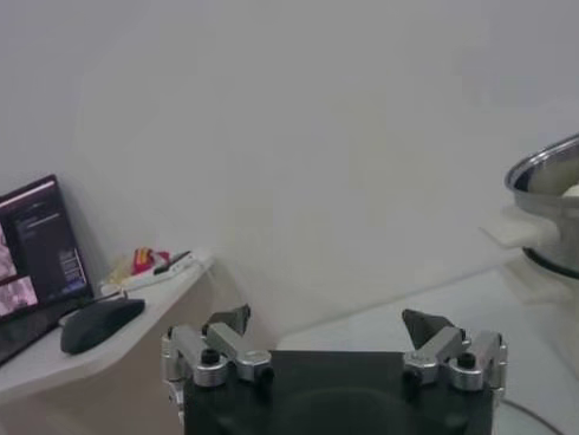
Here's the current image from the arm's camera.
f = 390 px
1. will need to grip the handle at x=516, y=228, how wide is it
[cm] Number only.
5.8
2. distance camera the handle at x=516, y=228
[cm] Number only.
35.1
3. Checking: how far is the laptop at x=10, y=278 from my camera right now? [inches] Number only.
30.0
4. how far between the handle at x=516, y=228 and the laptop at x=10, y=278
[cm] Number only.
89.3
